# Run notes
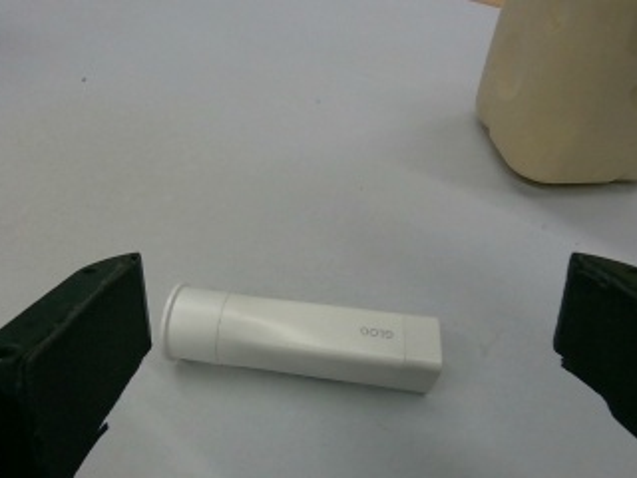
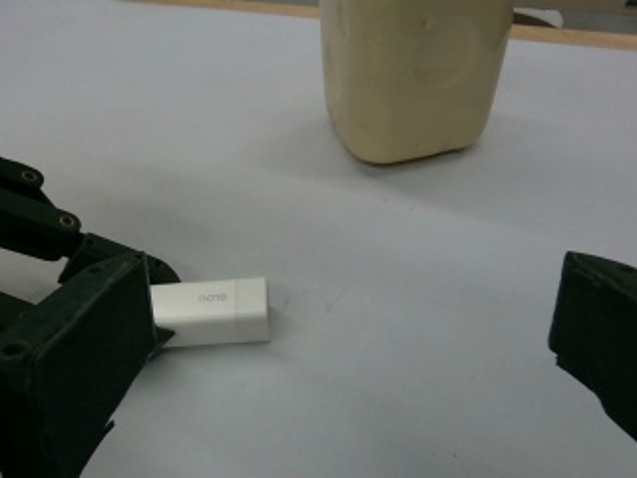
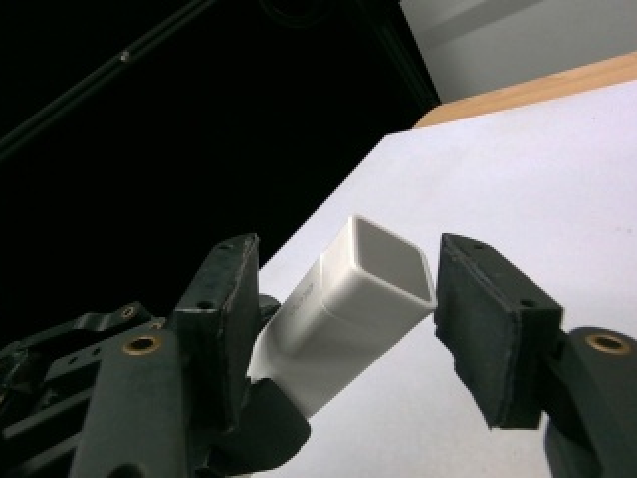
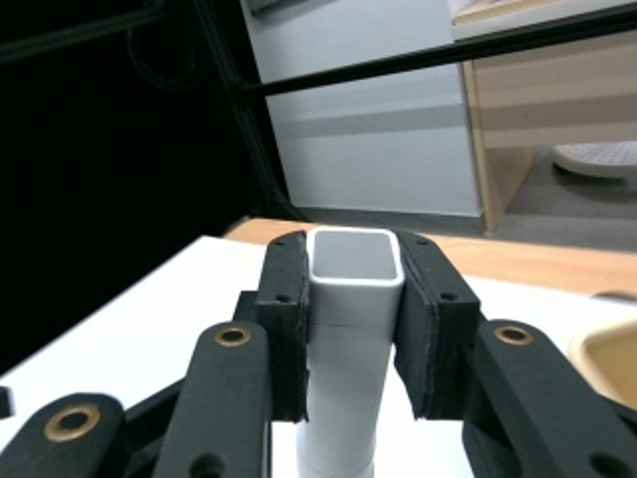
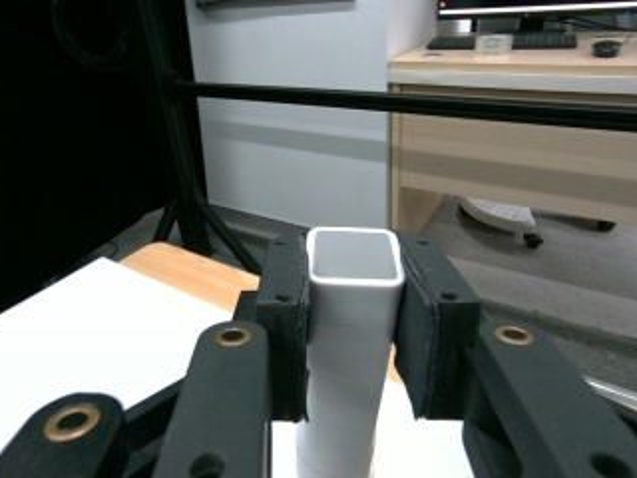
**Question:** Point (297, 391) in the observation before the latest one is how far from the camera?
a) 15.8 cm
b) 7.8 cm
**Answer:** b) 7.8 cm

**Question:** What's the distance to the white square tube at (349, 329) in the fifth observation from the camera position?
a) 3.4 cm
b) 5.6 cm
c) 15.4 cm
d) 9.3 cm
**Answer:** d) 9.3 cm

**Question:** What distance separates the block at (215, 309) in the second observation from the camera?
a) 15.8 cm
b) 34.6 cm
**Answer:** a) 15.8 cm

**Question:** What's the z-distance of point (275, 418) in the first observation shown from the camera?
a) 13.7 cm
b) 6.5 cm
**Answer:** a) 13.7 cm

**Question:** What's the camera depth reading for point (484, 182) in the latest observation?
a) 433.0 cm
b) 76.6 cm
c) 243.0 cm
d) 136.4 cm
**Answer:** d) 136.4 cm

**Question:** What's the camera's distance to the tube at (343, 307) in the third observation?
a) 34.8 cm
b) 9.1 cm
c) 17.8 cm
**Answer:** b) 9.1 cm

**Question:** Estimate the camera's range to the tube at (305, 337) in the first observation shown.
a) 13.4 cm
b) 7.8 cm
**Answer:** a) 13.4 cm

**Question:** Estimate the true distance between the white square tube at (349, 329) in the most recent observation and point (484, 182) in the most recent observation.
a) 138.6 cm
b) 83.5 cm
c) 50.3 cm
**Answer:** a) 138.6 cm

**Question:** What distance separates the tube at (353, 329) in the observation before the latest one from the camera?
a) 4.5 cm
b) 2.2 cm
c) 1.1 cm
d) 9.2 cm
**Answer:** d) 9.2 cm

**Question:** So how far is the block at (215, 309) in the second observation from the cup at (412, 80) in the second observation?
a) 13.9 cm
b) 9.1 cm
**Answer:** a) 13.9 cm

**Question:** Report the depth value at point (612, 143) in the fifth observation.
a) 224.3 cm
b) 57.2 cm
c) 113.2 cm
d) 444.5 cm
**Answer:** c) 113.2 cm

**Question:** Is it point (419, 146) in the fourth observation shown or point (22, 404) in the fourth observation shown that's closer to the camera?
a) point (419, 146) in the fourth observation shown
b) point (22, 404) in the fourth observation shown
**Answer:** b) point (22, 404) in the fourth observation shown

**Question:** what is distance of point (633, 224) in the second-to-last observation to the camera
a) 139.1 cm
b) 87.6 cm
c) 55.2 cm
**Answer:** a) 139.1 cm

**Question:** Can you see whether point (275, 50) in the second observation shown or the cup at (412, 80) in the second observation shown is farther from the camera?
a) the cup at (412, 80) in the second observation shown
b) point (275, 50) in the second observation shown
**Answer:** b) point (275, 50) in the second observation shown

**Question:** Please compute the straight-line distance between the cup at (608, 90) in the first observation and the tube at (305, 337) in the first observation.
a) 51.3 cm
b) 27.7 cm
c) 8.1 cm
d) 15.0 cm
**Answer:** d) 15.0 cm

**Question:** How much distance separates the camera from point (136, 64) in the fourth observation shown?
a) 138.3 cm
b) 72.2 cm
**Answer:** a) 138.3 cm

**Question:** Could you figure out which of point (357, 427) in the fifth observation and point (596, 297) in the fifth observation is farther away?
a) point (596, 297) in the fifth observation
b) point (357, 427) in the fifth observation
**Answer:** a) point (596, 297) in the fifth observation

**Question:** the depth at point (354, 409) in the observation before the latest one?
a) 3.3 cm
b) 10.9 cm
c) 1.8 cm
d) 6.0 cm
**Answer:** b) 10.9 cm

